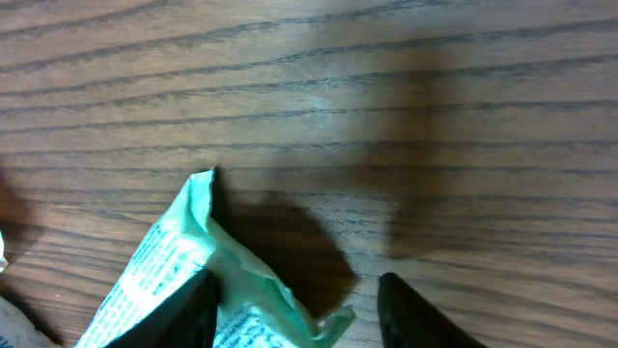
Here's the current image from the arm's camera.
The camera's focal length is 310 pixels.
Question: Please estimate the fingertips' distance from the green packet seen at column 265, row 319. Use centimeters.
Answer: 1.5 cm

